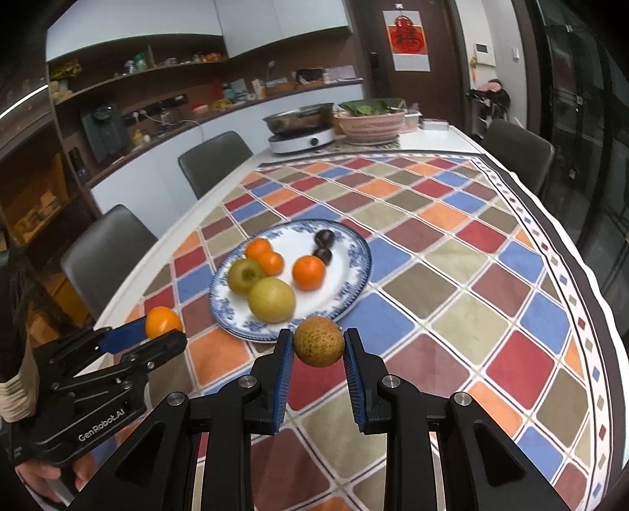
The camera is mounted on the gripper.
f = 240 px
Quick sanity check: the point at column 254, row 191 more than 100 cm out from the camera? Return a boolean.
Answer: False
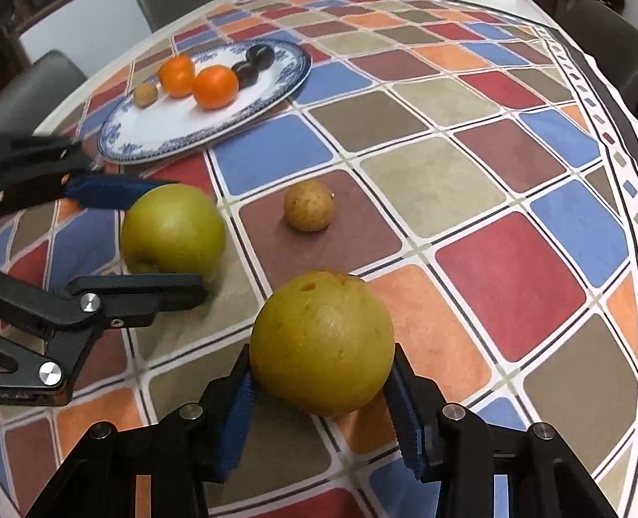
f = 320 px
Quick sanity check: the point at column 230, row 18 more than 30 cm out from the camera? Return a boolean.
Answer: True
